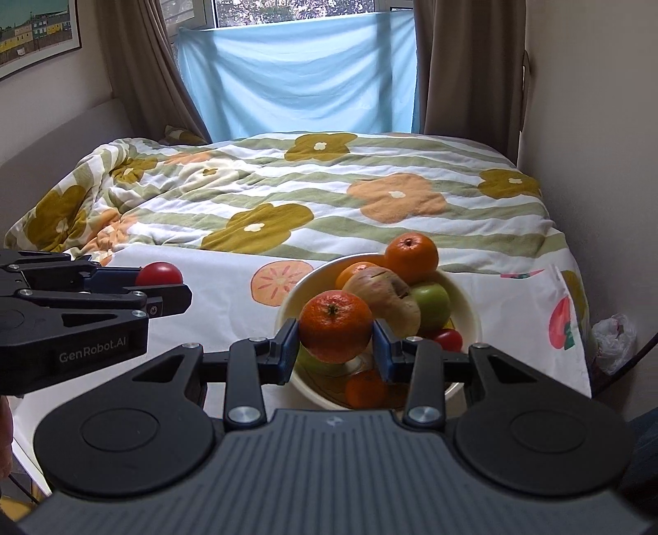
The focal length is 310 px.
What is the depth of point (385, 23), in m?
1.155
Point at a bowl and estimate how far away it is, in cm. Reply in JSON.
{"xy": [323, 385], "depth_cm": 25.3}
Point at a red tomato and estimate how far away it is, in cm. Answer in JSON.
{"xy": [156, 273], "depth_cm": 16.7}
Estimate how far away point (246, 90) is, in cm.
146.1
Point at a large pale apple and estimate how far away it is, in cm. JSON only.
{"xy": [385, 292], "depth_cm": 23.0}
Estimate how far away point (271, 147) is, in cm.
123.7
